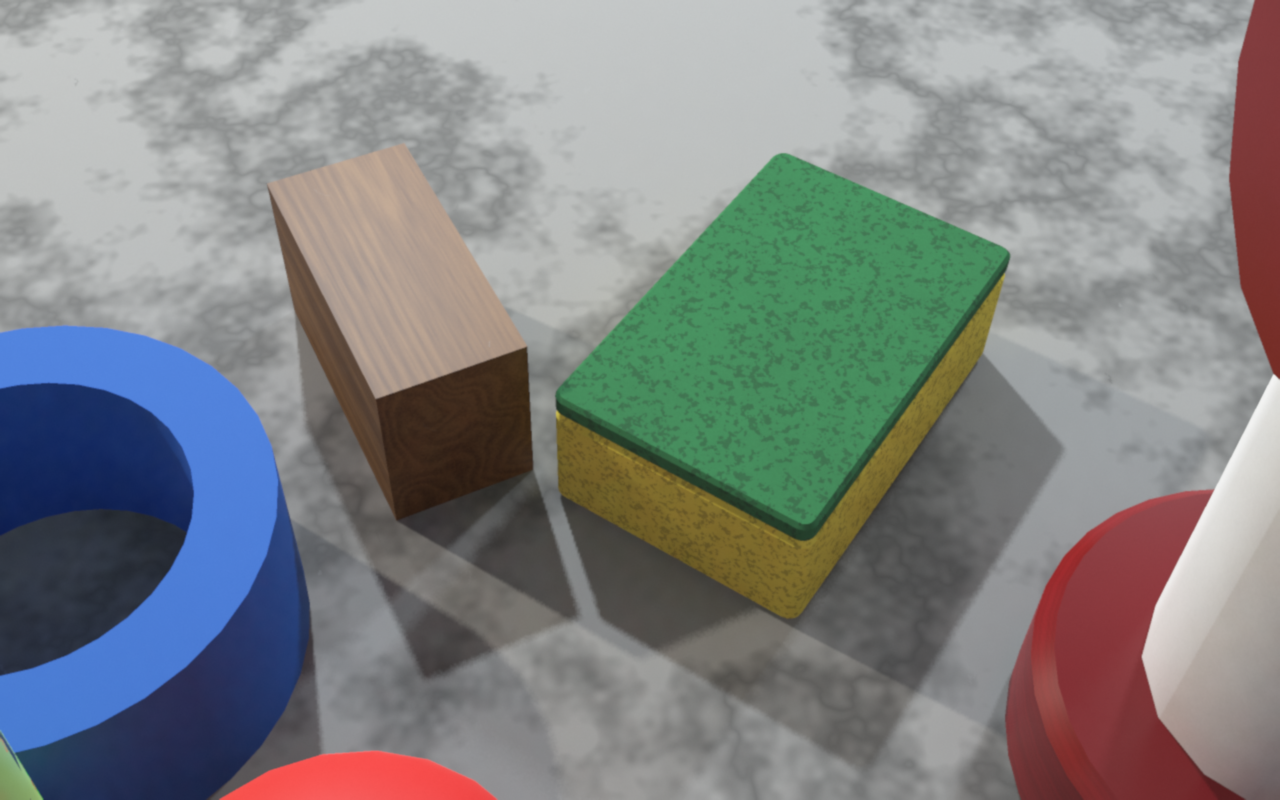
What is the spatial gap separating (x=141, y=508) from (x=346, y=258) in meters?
0.08

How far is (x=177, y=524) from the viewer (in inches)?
14.87

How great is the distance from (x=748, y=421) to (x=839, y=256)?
0.06 meters

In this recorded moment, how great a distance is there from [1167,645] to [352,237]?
21.1 centimetres

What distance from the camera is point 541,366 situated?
0.42 meters

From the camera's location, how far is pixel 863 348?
0.37m

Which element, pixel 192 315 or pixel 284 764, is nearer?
pixel 284 764

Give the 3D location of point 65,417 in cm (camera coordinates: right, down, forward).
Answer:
(-13.3, 0.4, 35.4)

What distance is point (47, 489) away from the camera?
0.37m

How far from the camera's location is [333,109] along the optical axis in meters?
0.48

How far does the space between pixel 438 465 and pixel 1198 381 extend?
0.679ft

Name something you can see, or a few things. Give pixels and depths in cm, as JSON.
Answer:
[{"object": "sponge", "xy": [777, 379], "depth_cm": 36.3}]

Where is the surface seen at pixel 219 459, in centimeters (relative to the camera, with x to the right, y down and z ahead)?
(-9.1, 1.3, 33.2)

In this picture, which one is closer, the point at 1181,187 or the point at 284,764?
the point at 284,764

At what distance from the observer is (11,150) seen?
46.8 cm

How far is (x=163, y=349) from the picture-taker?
13.87 inches

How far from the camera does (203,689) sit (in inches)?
12.14

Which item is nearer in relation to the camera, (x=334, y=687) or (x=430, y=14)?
(x=334, y=687)
